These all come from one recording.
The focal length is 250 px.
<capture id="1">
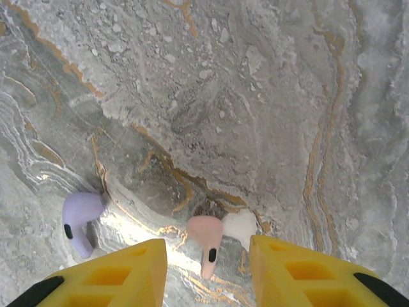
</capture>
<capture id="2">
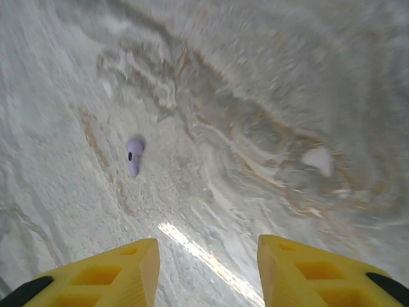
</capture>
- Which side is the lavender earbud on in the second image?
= left
